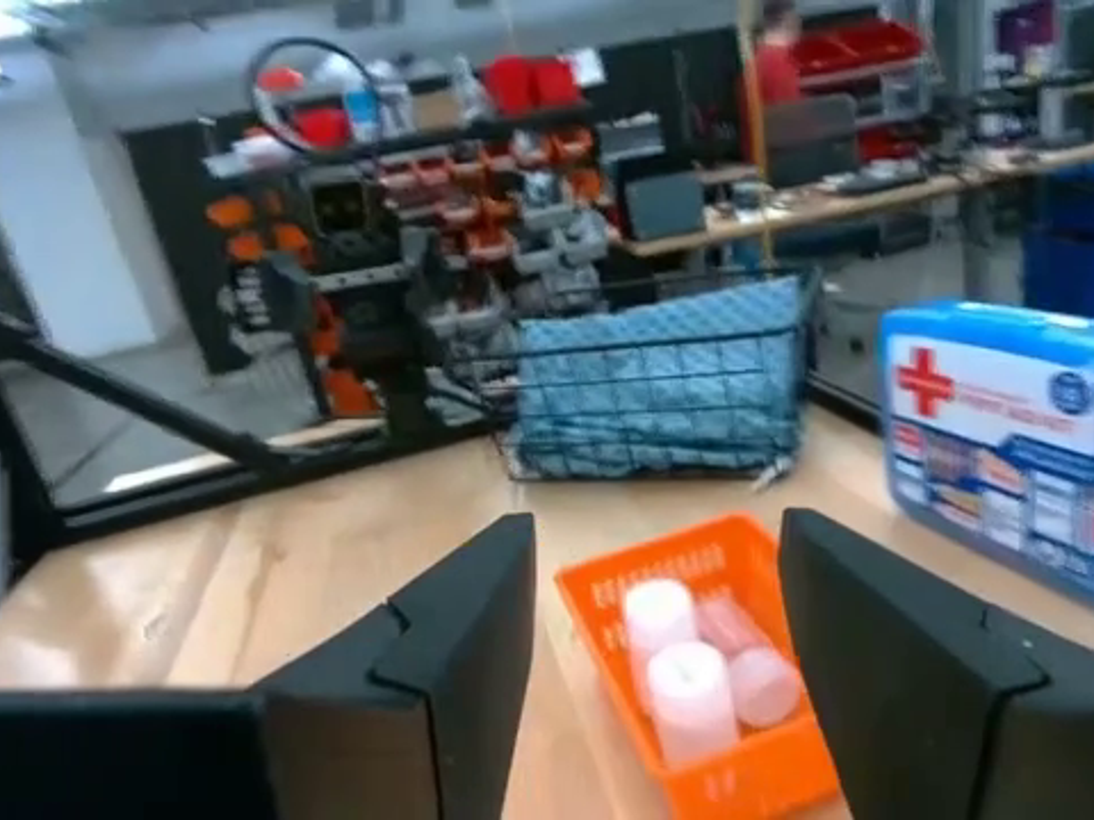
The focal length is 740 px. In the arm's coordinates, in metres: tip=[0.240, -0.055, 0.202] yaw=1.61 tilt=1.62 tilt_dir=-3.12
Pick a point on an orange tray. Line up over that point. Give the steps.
Orange tray: at (771, 775)
Going straight down, the gripper lands: below the picture
Offset right in the picture ~ 0.028 m
Offset up in the picture ~ 0.121 m
Picture right, in the arm's axes = (cos(yaw), sin(yaw)) = (cos(1.61), sin(1.61)) = (-0.039, 0.999)
Picture up, in the arm's axes = (-sin(yaw), cos(yaw)) = (-0.999, -0.039)
Move = offset right * picture right + offset up * picture up = 0.028 * (-0.039, 0.999) + 0.121 * (-0.999, -0.039) = (-0.122, 0.023) m
Target = tip + move = (0.240, -0.055) + (-0.122, 0.023) = (0.118, -0.032) m
Distance to move = sqrt((-0.122)**2 + 0.023**2) = 0.124 m
Lined up to begin with (within 0.02 m)? 0.124 >= 0.02, so no
